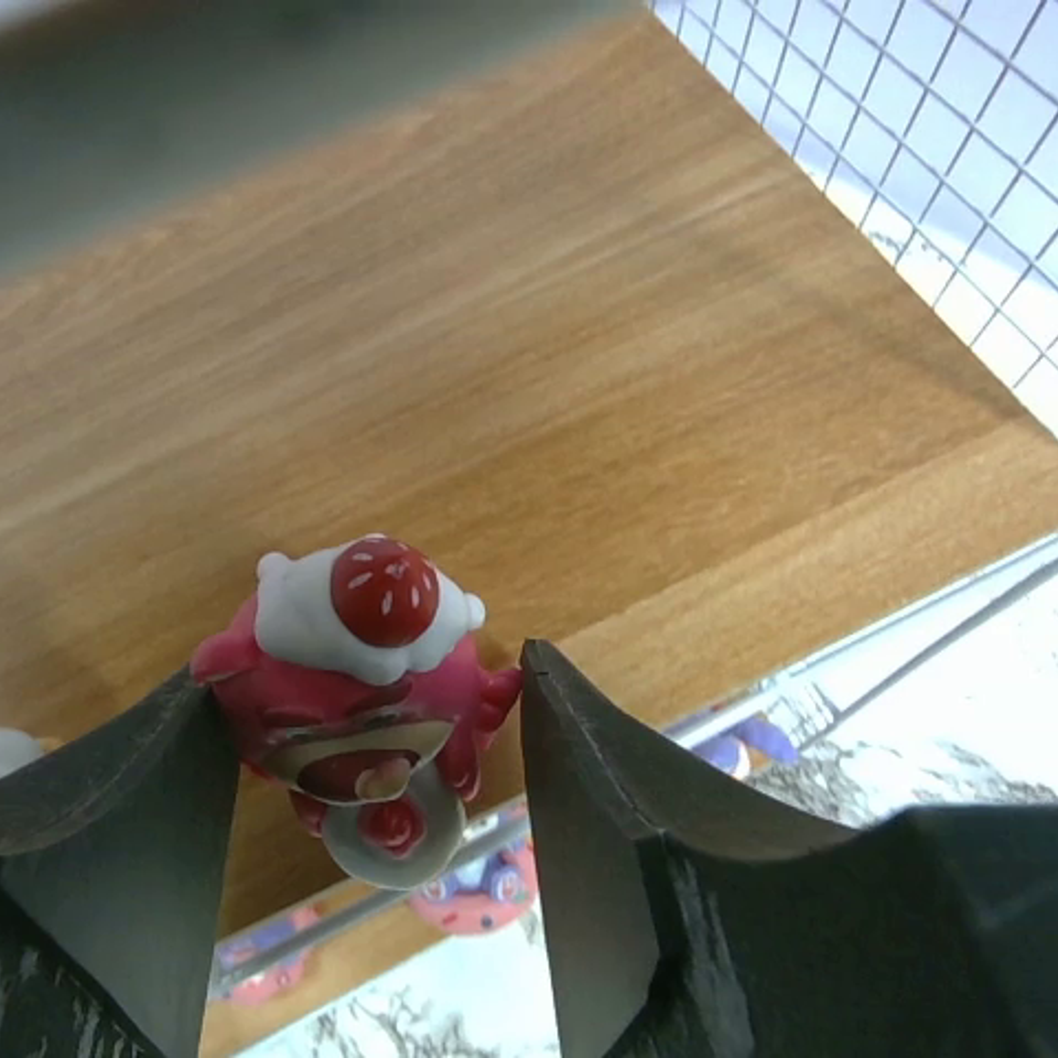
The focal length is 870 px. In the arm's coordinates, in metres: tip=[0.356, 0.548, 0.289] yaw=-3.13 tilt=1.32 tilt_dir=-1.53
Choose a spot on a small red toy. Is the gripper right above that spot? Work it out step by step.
Small red toy: at (349, 682)
Where the gripper would land: (380, 648)
Offset right in the picture ≈ -0.001 m
Offset up in the picture ≈ -0.013 m
Picture right, in the arm's axes = (cos(yaw), sin(yaw)) = (cos(-3.13), sin(-3.13)) = (-1.000, -0.012)
Picture up, in the arm's axes = (-sin(yaw), cos(yaw)) = (0.012, -1.000)
Move = offset right · picture right + offset up · picture up = -0.001 · (-1.000, -0.012) + (-0.013) · (0.012, -1.000) = (0.001, 0.013) m
Target = tip + move = (0.356, 0.548) + (0.001, 0.013) = (0.357, 0.561) m
Distance to move = √(0.001² + 0.013²) = 0.013 m
Lined up (within 0.02 m)? 0.013 < 0.02, so yes
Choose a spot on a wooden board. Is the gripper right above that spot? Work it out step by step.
Wooden board: at (545, 329)
Where the gripper would land: (380, 648)
Offset right in the picture ≈ 0.035 m
Offset up in the picture ≈ 0.077 m
Picture right, in the arm's axes = (cos(yaw), sin(yaw)) = (cos(-3.13), sin(-3.13)) = (-1.000, -0.012)
Picture up, in the arm's axes = (-sin(yaw), cos(yaw)) = (0.012, -1.000)
Move = offset right · picture right + offset up · picture up = 0.035 · (-1.000, -0.012) + 0.077 · (0.012, -1.000) = (-0.034, -0.077) m
Target = tip + move = (0.356, 0.548) + (-0.034, -0.077) = (0.322, 0.471) m
Distance to move = √((-0.034)² + (-0.077)²) = 0.084 m
Lined up (within 0.02 m)? 0.084 ≥ 0.02, so no
